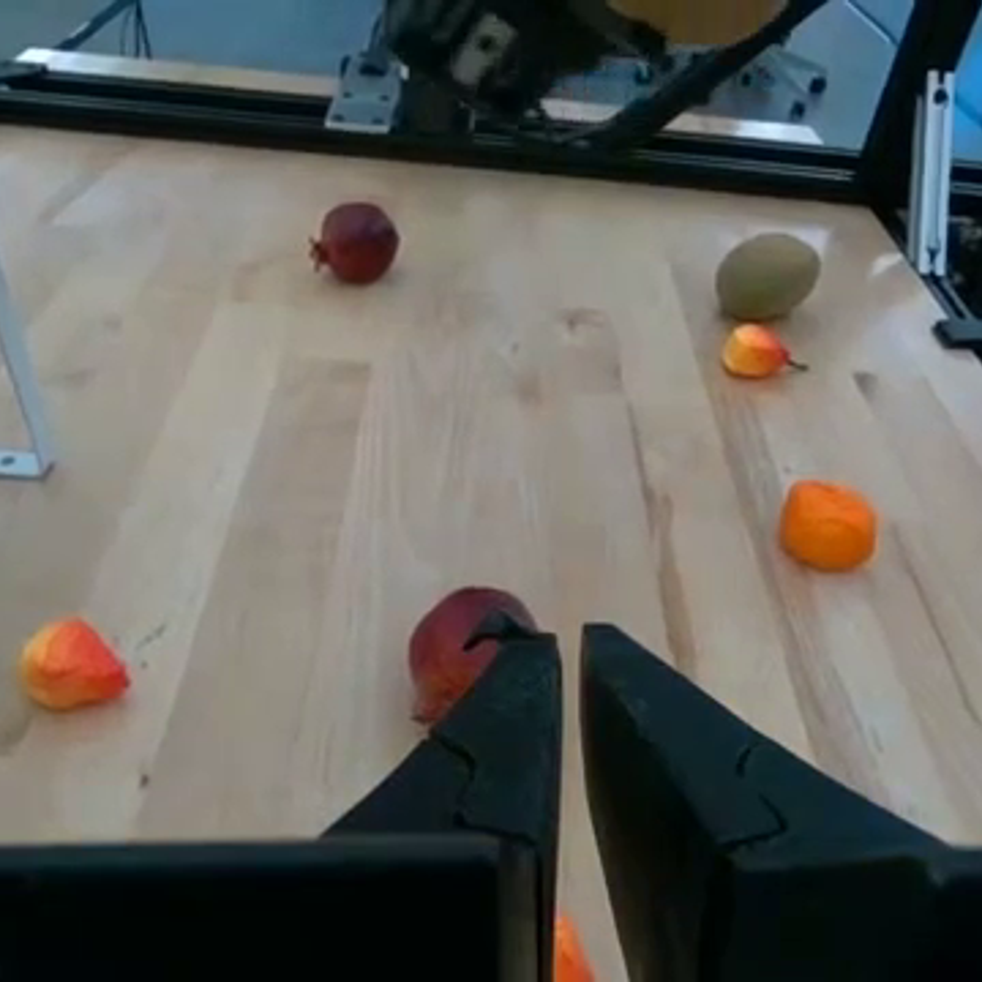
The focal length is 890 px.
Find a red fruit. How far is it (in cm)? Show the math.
Position in the image: (355, 244)
Endpoints: (338, 279), (375, 205)
Size in the image = √((375 − 338)² + (279 − 205)²) = 83 px
Physical size ≈ 4.9 cm
Distance = focal length × physical size ÷ size in the image = 890 × 4.9 ÷ 83 = 52.5 cm
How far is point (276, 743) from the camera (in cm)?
31.0
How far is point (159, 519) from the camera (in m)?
0.384
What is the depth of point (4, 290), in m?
0.343
